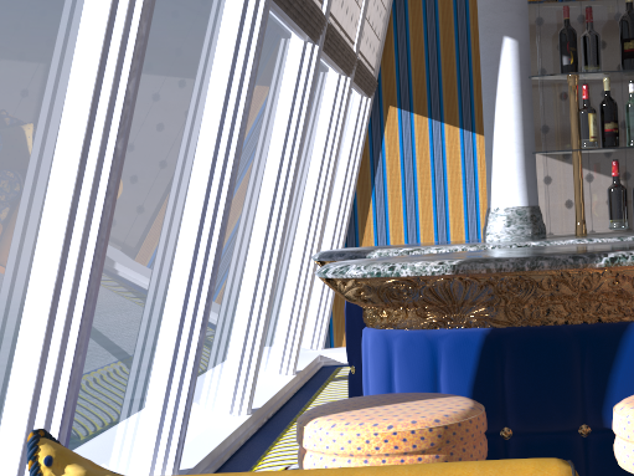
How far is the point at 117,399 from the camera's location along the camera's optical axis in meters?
24.0

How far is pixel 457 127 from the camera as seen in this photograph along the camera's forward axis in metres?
9.11

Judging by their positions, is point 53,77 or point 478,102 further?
point 53,77

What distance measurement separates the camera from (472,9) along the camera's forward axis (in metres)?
9.07

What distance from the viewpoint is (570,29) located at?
12.2 ft

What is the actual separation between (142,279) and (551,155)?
815 inches

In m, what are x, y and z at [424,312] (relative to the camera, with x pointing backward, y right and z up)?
(-2.60, 0.26, -0.18)

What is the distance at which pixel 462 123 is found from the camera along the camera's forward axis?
9.10 meters

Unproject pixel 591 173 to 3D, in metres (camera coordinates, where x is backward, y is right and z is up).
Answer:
(-3.81, 0.97, 0.23)

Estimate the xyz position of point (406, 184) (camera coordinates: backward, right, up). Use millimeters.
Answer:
(-9186, 747, 446)

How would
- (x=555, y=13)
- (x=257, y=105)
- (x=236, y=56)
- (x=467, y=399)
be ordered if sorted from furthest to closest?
(x=257, y=105) > (x=236, y=56) > (x=555, y=13) > (x=467, y=399)

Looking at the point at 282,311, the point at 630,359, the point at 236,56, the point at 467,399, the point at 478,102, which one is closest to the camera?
the point at 467,399

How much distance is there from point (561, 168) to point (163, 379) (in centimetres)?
200

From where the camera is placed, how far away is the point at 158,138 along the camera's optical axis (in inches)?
947

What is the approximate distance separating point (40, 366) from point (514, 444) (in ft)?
4.86

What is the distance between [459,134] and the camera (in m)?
9.10

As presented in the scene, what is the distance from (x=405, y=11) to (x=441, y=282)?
693 cm

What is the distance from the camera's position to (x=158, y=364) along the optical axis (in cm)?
719

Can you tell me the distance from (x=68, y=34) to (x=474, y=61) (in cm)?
1603

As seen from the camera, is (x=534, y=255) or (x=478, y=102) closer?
(x=534, y=255)

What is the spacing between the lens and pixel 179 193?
24243mm

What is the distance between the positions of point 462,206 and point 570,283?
22.0ft

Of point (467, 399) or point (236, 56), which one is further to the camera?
point (236, 56)
